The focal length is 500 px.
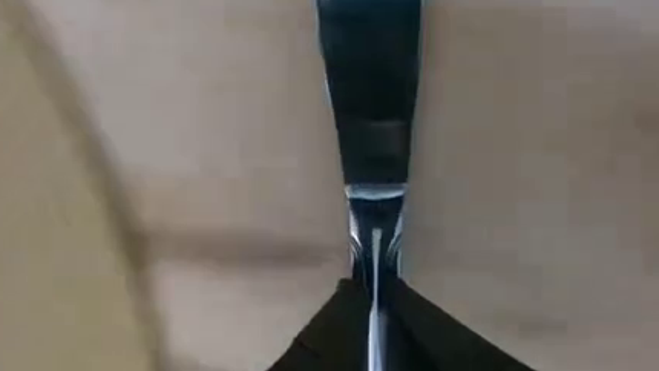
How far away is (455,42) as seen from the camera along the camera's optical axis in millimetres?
80

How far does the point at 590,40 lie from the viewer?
7.7cm

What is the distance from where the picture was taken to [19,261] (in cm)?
10.5

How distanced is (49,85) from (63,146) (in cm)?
1.2

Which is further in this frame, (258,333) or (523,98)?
(258,333)

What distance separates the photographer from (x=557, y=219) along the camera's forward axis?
0.291 feet

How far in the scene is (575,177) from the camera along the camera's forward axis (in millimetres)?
85

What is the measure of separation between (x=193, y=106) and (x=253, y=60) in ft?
0.046

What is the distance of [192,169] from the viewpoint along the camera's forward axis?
0.093 metres

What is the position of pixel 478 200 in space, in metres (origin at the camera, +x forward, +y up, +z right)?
(0.089, -0.003, 0.027)

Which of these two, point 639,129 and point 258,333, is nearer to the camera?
point 639,129

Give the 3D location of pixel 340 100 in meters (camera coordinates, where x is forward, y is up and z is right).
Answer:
(0.087, 0.015, 0.002)

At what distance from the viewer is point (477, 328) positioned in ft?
0.326

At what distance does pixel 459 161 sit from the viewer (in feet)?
0.285

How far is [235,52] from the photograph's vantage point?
8.4cm

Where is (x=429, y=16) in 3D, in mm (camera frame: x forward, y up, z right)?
(80, 27, 16)

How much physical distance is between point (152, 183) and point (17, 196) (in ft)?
0.096

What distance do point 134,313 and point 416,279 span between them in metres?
0.062
